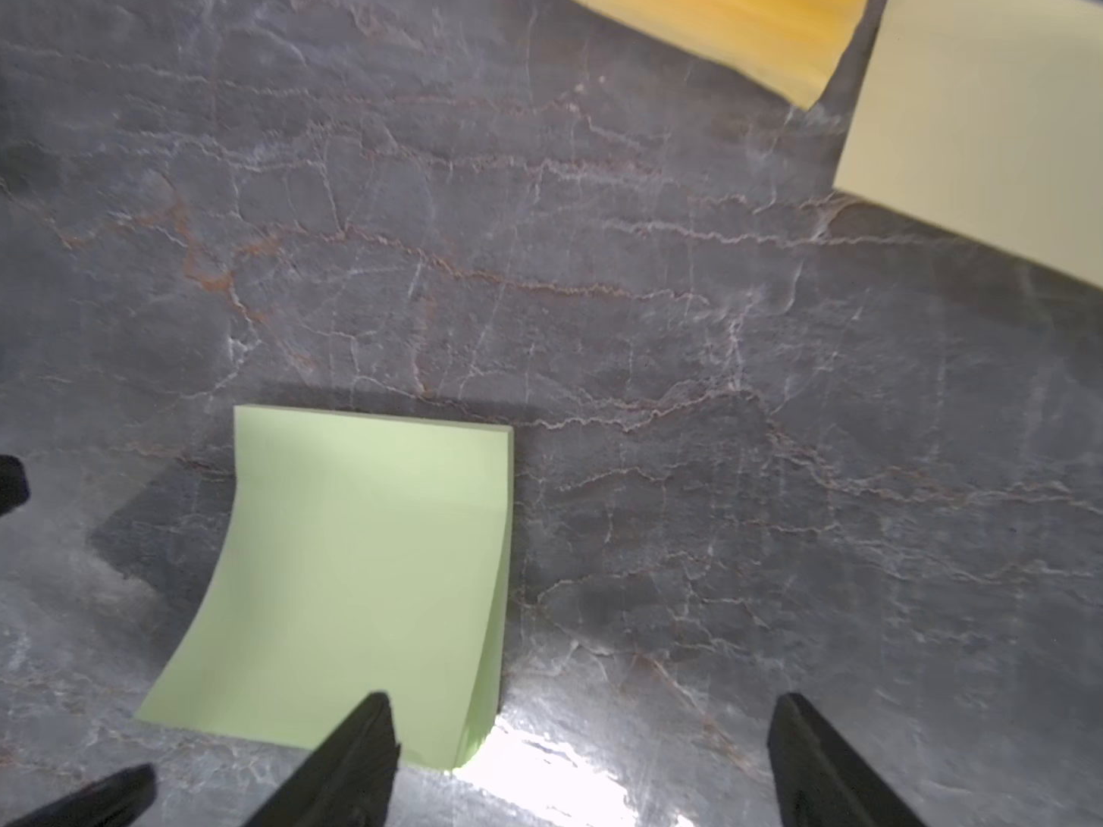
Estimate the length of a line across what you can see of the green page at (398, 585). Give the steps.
Physical size ~ 8.3 cm
Endpoints: (219, 559), (505, 602)
Size in pixels = sqrt((505 - 219)**2 + (602 - 559)**2) = 289 px
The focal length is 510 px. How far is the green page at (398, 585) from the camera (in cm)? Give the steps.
Depth = focal length * physical size / size in pixels = 510 * 8.3 / 289 = 14.6 cm
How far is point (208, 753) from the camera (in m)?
0.15
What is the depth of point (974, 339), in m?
0.13
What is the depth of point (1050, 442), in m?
0.13
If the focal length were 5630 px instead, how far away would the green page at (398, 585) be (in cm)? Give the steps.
Depth = focal length * physical size / size in pixels = 5630 * 8.3 / 289 = 161.7 cm
